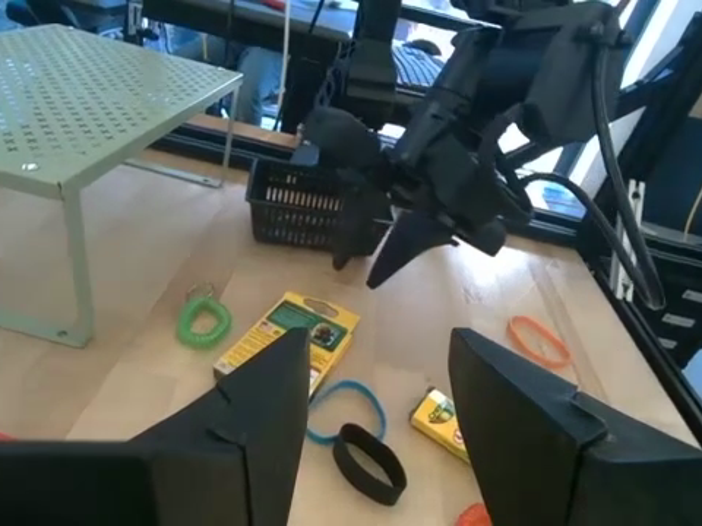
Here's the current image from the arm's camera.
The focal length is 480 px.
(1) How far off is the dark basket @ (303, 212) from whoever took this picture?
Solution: Approx. 46.8 centimeters
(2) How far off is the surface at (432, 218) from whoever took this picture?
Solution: Approx. 37.7 centimeters
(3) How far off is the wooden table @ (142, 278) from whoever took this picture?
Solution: Approx. 40.6 centimeters
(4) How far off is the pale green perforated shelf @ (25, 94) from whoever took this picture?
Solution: Approx. 33.6 centimeters
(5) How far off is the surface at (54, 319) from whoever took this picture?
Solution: Approx. 34.5 centimeters
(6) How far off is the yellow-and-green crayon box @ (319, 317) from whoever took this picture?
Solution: Approx. 39.9 centimeters
